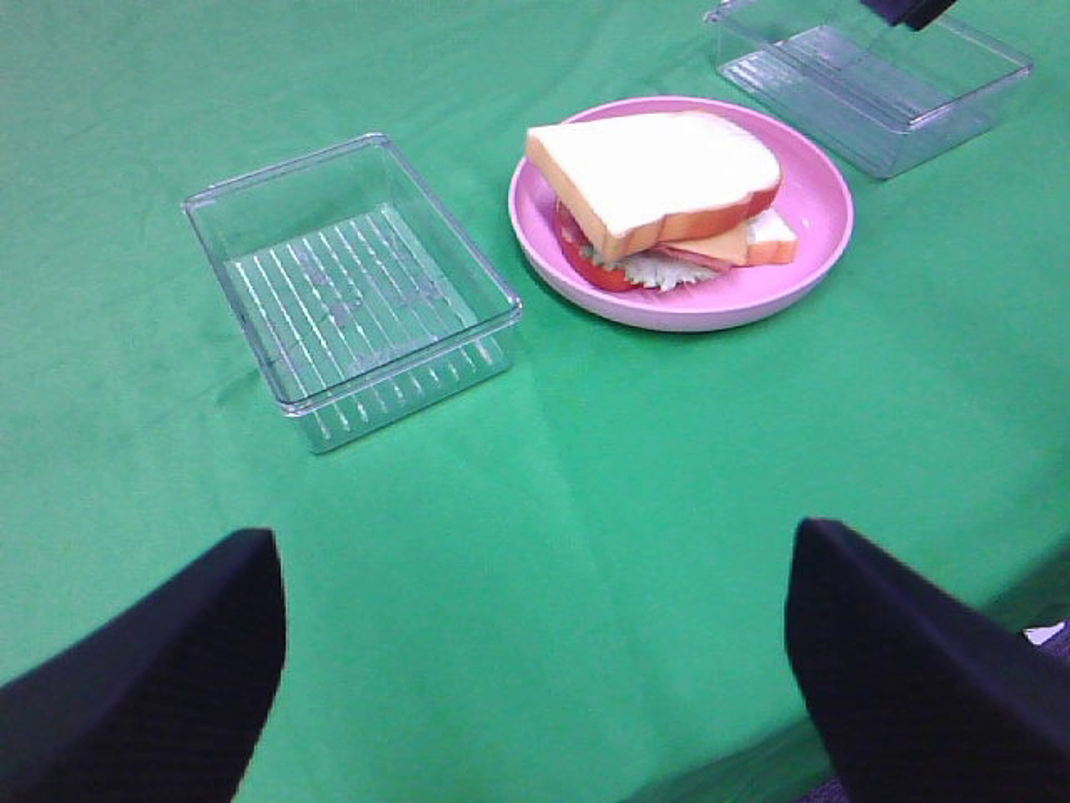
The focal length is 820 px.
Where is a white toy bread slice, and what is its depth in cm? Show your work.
Position in the image: (644, 179)
Edge pixels: (558, 195), (780, 167)
Apparent size = sqrt((780 - 558)^2 + (195 - 167)^2) = 224 px
Actual size ≈ 13.2 cm
Depth = focal length * actual size / apparent size = 820 * 13.2 / 224 = 48.3 cm
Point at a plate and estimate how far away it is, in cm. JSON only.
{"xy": [815, 204], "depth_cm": 52.7}
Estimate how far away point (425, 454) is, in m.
0.429
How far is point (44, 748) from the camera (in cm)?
6.7
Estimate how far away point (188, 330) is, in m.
0.493
